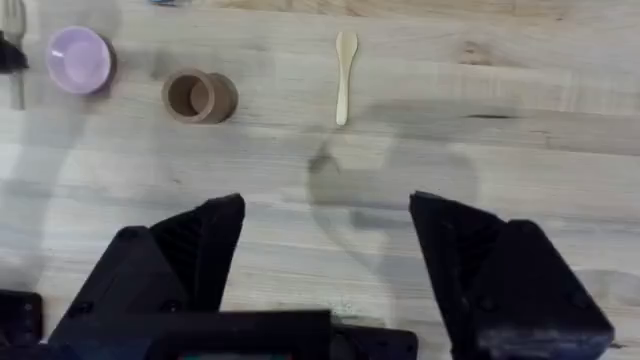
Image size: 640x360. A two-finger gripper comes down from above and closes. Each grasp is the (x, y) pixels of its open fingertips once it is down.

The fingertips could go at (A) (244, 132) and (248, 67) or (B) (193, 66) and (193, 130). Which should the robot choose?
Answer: B

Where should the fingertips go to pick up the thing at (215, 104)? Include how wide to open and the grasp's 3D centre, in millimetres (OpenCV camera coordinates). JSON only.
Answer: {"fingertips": [[196, 133], [207, 64]], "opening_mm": 79, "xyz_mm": [-139, -86, 417]}

